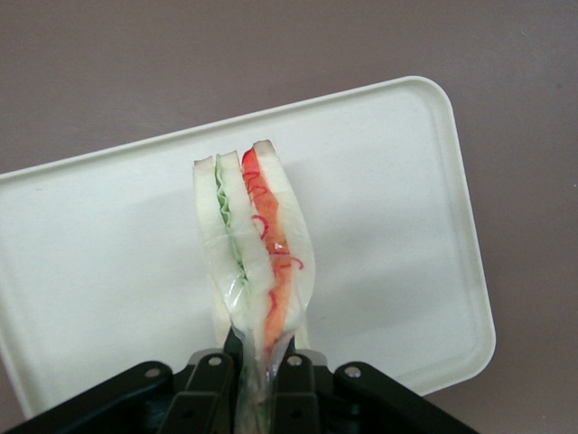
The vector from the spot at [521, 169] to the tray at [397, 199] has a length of 121 mm.
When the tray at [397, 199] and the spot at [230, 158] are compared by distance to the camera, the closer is the spot at [230, 158].
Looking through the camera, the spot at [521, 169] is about 312 mm away.
